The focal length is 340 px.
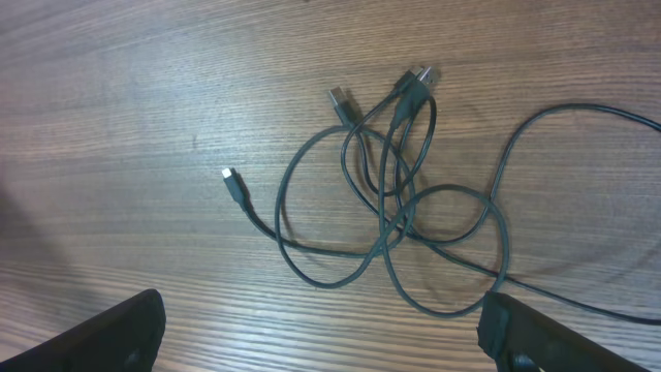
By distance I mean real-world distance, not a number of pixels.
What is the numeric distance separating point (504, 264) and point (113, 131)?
0.374 metres

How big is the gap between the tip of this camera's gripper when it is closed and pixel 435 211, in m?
0.182

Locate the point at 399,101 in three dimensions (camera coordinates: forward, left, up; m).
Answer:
(0.252, -0.054, 0.063)

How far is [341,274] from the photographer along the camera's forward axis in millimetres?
284

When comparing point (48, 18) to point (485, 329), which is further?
point (48, 18)

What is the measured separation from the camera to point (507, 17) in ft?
0.749

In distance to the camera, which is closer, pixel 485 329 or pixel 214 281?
pixel 485 329

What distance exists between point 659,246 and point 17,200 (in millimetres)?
602

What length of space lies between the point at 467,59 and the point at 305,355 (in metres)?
0.280

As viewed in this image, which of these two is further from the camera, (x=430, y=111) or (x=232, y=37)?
(x=232, y=37)

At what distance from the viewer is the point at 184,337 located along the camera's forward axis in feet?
1.109

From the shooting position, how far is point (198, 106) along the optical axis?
304 mm

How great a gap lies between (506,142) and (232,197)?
224 mm

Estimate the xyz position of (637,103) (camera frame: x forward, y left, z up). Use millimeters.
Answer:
(214, -200, 52)

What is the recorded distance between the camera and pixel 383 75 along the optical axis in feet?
0.839

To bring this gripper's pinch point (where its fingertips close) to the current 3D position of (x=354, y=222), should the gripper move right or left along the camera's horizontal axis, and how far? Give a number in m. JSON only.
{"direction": "right", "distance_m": 0.023}

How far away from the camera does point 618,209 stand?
0.223 m

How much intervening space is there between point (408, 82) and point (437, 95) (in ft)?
0.077

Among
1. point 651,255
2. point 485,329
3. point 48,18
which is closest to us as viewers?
point 485,329

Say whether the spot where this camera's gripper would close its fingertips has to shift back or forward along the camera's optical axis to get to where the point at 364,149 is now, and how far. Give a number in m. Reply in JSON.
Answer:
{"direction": "forward", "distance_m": 0.170}

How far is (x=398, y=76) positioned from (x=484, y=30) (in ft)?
0.216

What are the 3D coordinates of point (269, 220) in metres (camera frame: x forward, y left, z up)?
(0.297, 0.051, -0.031)

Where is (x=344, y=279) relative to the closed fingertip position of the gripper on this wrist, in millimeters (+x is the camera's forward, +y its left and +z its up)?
(186, -15, -44)

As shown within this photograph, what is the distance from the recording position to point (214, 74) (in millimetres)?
296

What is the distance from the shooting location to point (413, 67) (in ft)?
0.817

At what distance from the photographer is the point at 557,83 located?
0.737ft

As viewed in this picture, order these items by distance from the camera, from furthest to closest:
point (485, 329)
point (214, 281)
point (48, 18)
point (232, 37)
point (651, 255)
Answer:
point (48, 18)
point (214, 281)
point (232, 37)
point (651, 255)
point (485, 329)
